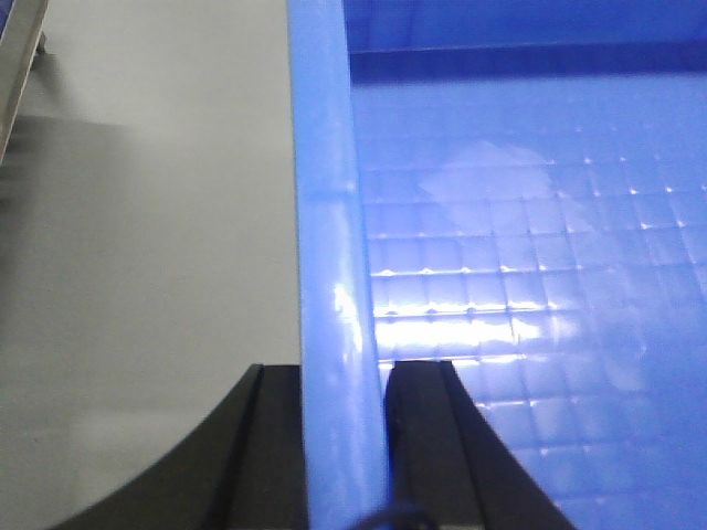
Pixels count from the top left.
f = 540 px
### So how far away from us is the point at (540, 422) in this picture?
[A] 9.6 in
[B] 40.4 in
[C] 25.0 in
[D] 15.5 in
[A]

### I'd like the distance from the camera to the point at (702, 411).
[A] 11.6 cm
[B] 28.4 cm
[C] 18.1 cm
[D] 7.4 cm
[B]

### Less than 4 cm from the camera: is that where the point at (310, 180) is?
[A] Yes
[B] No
[B]

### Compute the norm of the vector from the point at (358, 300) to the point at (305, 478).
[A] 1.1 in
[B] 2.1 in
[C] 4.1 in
[A]

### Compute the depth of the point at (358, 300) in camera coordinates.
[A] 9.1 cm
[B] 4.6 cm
[A]

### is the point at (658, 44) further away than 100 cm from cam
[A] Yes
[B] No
[B]

